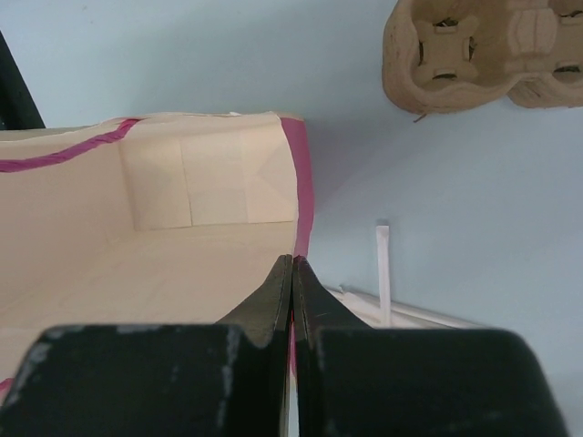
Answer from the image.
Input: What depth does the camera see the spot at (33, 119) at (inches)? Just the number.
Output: 15.6
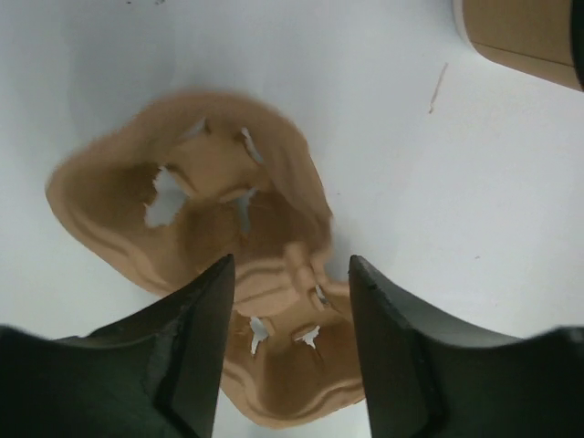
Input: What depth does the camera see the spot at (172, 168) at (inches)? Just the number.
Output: 6.5
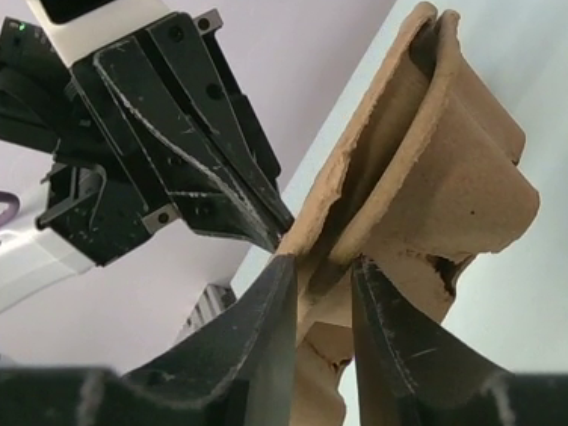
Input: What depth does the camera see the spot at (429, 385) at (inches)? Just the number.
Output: 2.8
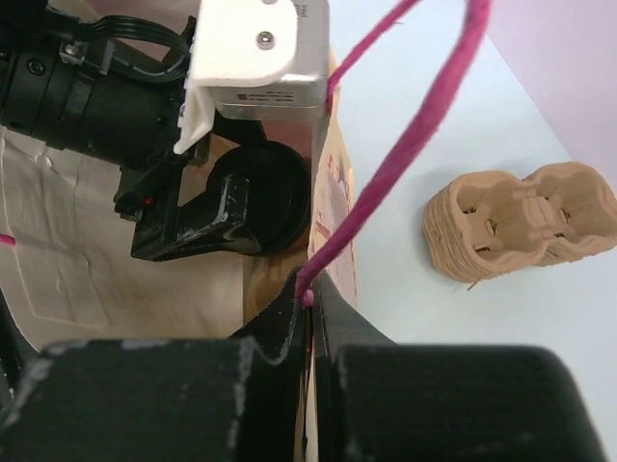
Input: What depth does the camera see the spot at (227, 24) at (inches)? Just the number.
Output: 4.8
